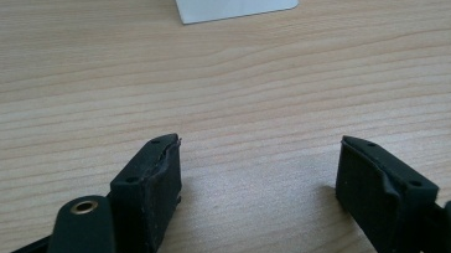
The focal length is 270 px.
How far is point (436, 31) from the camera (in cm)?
17.1
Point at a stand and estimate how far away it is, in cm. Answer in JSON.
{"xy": [233, 4], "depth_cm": 18.6}
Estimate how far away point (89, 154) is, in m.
0.116
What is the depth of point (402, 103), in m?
0.134
